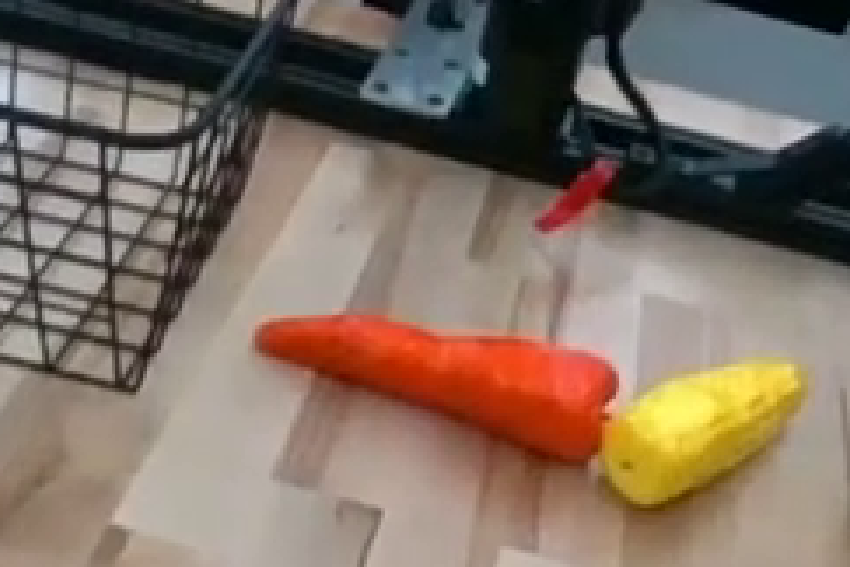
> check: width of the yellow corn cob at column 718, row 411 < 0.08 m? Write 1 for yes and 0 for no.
1
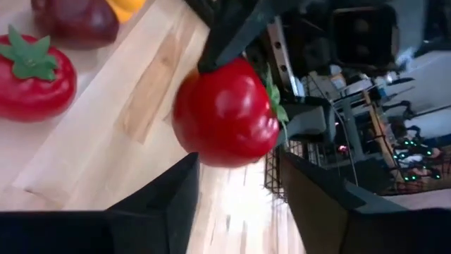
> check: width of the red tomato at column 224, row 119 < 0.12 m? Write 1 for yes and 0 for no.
1
